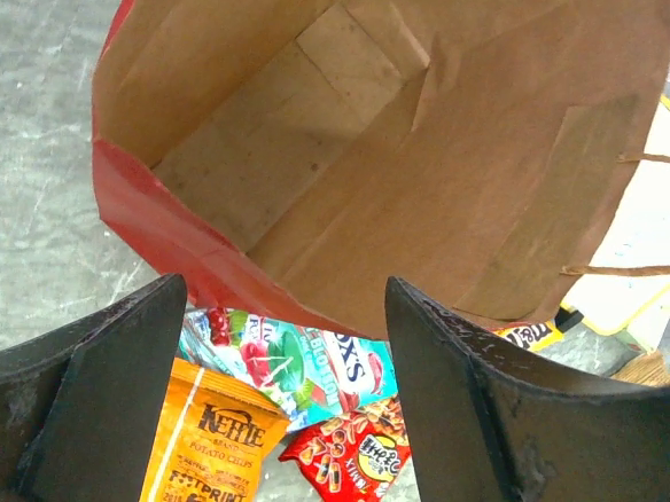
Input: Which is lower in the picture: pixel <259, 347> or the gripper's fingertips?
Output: pixel <259, 347>
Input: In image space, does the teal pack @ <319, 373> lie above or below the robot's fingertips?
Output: below
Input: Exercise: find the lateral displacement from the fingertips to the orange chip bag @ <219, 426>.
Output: 2.6 inches to the left
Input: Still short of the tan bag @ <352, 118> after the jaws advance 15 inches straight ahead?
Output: no
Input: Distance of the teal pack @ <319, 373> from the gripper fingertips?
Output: 10.3 inches
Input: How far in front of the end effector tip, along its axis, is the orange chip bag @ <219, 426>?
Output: 1.0 inches
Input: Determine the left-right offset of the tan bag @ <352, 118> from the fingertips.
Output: 1.8 inches to the right
